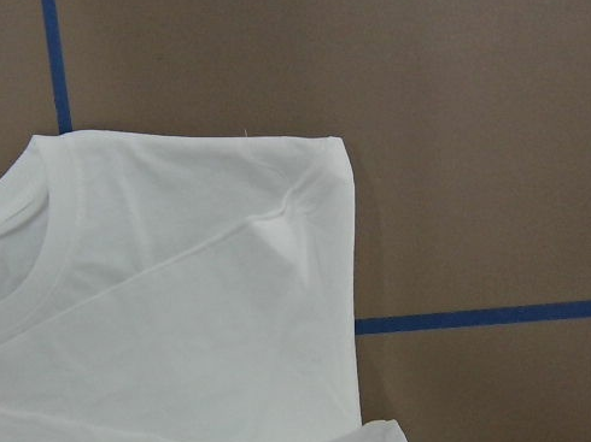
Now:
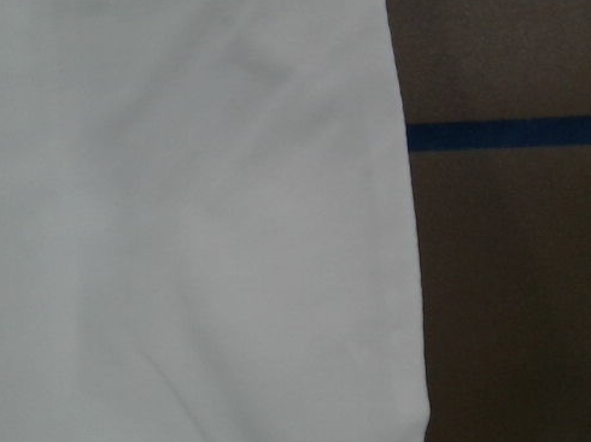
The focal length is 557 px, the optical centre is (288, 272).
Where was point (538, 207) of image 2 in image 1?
[468, 368]
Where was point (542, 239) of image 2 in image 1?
[472, 385]
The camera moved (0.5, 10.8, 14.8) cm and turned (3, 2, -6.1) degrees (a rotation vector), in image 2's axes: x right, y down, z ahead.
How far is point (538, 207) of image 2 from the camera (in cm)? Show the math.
In image 1: (468, 368)
Lens distortion: small
Without the rotation = (468, 368) rotated by (-3, -2, 6.1) degrees = (436, 415)
Disparity in y = 415 - 207 = 208 px
Pixels from centre = 415 - 272 = 143 px
Depth = (focal length * move down - pixels from centre * move ahead) / disparity = (557 * 10.8 - 143 * 14.8) / 208 = (6015.6 - 2116.4) / 208 = 3899.2 / 208 = 18.7 cm
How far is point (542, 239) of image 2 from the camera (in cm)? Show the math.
In image 1: (472, 385)
Lens distortion: small
Without the rotation = (472, 385) rotated by (-3, -2, 6.1) degrees = (438, 432)
Disparity in y = 432 - 239 = 193 px
Pixels from centre = 432 - 272 = 160 px
Depth = (focal length * move down - pixels from centre * move ahead) / disparity = (557 * 10.8 - 160 * 14.8) / 193 = (6015.6 - 2368) / 193 = 3647.6 / 193 = 18.9 cm
